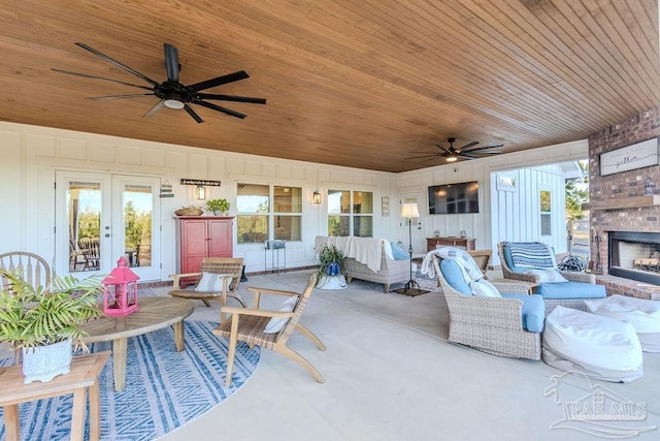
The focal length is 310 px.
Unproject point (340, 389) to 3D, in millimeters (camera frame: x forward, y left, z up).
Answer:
(2285, -80, -1244)

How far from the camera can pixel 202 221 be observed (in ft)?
19.9

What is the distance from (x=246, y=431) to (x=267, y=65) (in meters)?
3.14

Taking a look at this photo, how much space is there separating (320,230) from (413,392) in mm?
6505

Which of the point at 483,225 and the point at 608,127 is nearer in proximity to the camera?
the point at 608,127

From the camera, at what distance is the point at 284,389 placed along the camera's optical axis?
2287mm

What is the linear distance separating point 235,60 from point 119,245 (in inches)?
181

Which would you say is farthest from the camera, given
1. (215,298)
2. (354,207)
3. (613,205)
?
(354,207)

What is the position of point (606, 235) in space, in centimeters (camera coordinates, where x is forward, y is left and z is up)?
(532, -474, -26)

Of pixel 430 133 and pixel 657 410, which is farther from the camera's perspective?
pixel 430 133

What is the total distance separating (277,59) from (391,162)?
5771mm

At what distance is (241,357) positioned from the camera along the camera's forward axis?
2.83 meters

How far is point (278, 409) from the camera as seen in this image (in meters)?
2.05

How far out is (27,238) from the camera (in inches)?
200

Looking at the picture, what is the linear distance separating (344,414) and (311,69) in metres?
3.12

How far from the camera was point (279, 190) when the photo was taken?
26.0 ft

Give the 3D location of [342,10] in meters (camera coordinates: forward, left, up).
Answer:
(2.35, -0.10, 1.58)

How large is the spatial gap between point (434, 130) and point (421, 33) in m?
3.03

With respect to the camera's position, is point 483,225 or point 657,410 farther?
point 483,225

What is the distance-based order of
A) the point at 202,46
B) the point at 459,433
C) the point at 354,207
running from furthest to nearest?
the point at 354,207
the point at 202,46
the point at 459,433

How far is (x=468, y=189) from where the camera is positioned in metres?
8.15

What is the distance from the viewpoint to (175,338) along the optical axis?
304 centimetres

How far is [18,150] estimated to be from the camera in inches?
198
